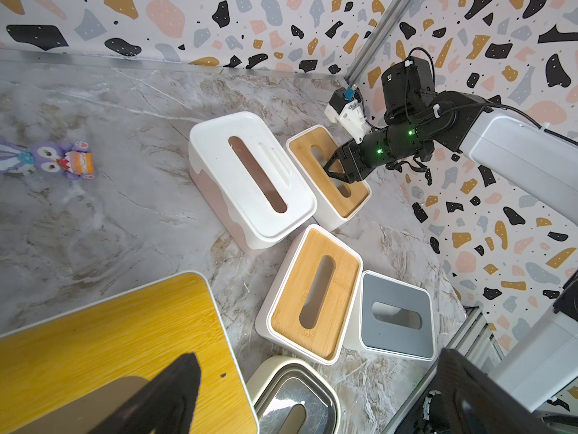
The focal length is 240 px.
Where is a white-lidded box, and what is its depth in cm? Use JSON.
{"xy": [255, 190], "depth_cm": 35.3}
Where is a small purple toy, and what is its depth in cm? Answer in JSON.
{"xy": [68, 158], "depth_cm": 30.5}
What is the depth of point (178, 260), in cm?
35.1
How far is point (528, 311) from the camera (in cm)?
59.8
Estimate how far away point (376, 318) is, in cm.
44.6
